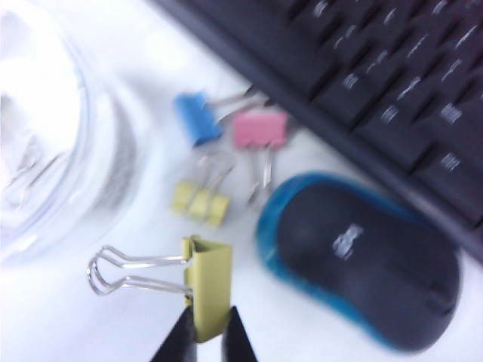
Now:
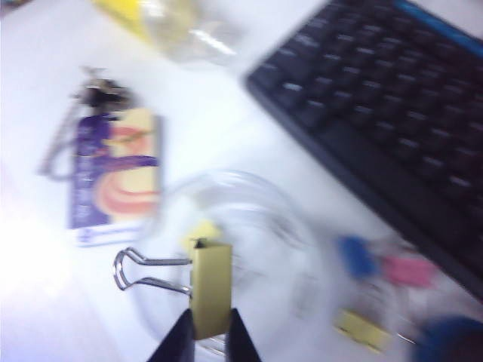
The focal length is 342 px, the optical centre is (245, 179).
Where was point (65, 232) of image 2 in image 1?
out of view
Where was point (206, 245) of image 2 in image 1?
on the gripper
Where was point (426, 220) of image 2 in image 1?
[275, 59]
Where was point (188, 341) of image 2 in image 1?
on the gripper
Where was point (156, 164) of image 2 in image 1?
out of view
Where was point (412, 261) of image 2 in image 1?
[261, 115]
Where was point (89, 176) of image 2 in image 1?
out of view
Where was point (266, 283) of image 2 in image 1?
[76, 163]
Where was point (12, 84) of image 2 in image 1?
out of view
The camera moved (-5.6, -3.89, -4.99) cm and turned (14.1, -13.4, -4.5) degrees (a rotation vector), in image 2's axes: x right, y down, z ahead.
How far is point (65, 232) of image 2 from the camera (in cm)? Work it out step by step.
Same point in image 1: out of view, so can't triangulate
Depth by eye ≈ 26.5 cm
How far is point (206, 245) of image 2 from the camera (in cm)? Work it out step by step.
Same point in image 1: it moves with the camera, so can't triangulate
Depth by eye ≈ 9.7 cm
